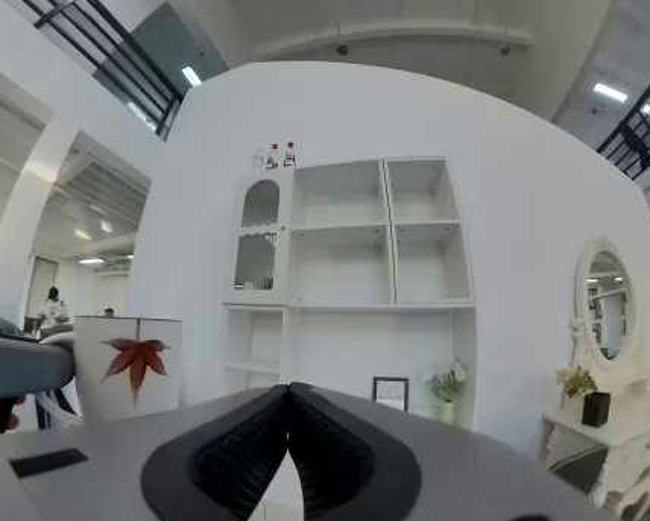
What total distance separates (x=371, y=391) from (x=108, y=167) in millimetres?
2506

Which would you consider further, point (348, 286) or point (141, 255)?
point (141, 255)

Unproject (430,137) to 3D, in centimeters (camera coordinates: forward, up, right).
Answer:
(124.8, 72.9, 64.4)

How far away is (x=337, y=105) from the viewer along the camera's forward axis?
4.695 ft

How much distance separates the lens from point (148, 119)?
5.862ft

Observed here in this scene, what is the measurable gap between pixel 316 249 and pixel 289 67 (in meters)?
1.81

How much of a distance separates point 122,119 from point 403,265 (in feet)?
7.72

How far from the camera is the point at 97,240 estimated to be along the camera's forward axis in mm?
2692

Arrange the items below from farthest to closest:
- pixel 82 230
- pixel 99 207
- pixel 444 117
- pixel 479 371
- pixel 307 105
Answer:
pixel 82 230, pixel 99 207, pixel 307 105, pixel 444 117, pixel 479 371

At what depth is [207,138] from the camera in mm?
1606

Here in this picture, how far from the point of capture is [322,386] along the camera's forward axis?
97.5 cm

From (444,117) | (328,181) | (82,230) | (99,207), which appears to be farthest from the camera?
(82,230)

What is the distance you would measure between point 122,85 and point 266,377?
9.709 feet

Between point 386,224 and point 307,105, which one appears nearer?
point 386,224

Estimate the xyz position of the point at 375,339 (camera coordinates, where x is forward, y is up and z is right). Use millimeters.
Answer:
(1003, -353, 234)

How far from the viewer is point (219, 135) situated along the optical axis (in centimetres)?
157.6

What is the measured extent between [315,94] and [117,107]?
1.63m

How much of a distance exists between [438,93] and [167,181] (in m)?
2.18

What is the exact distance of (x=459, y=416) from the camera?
2.354 feet

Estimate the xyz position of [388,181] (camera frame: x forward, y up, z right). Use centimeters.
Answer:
(95.2, 33.5, 27.3)

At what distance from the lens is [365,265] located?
3.652 ft

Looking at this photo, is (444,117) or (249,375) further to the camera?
(444,117)

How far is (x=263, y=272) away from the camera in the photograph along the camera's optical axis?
0.91 meters
